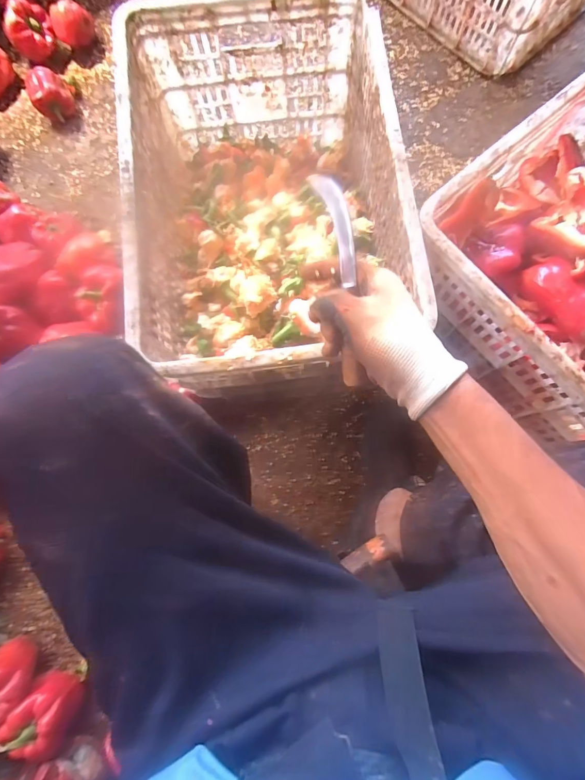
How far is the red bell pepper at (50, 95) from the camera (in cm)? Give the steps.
Opposite edges: (26, 71), (74, 117)
True size ≈ 14.4 cm
Size in the image = √((74 − 26)² + (117 − 71)²) = 66 px
Focal length ≈ 390 px
Depth = focal length × true size / size in the image = 390 × 14.4 / 66 = 85.1 cm
